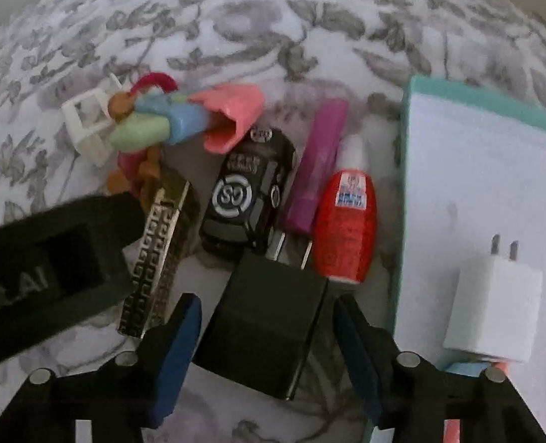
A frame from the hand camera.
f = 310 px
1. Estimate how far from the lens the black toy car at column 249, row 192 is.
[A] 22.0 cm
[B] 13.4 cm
[B] 13.4 cm
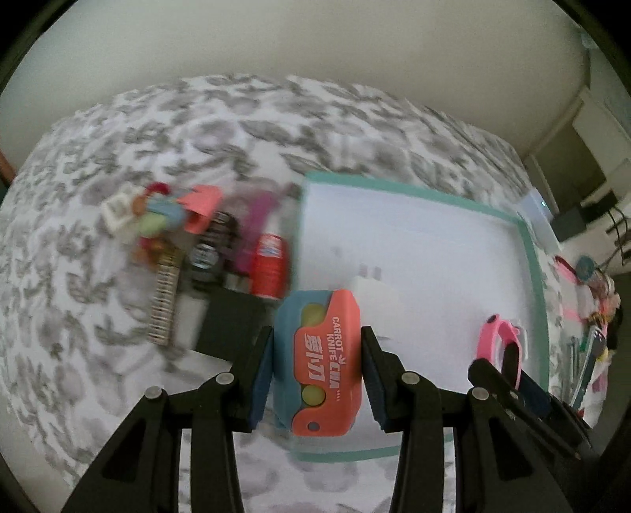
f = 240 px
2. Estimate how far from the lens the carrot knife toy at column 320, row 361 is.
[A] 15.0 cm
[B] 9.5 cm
[B] 9.5 cm
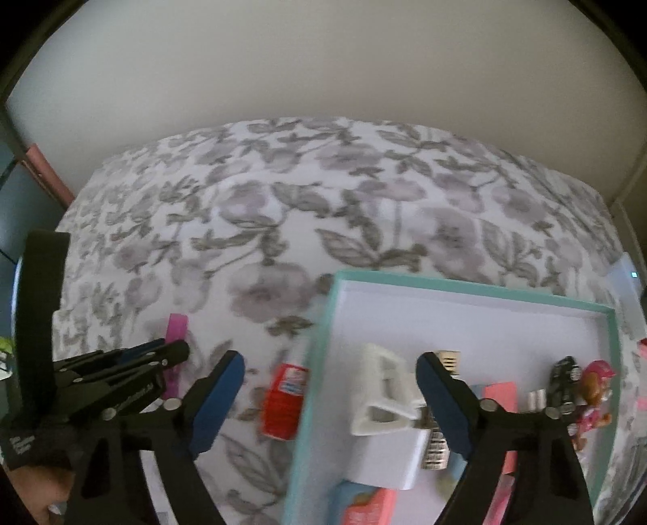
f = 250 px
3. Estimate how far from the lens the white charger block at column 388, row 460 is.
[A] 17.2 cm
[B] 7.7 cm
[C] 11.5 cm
[C] 11.5 cm
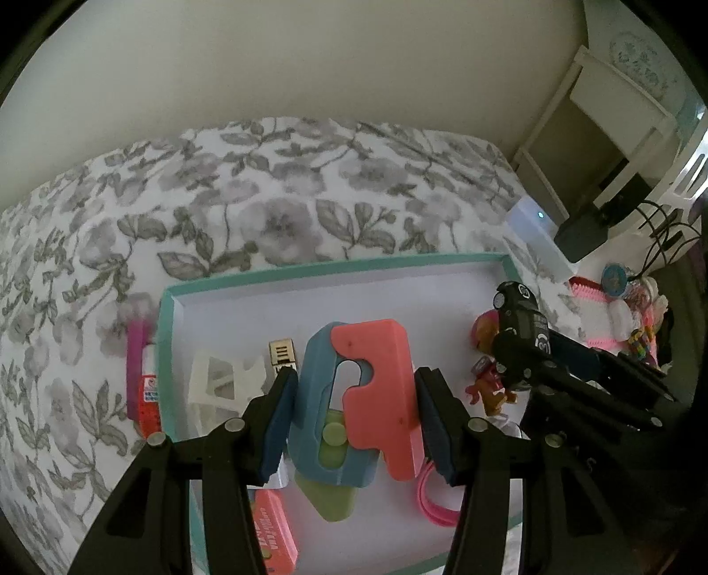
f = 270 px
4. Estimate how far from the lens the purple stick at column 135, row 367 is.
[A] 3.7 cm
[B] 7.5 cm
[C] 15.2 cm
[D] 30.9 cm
[C] 15.2 cm
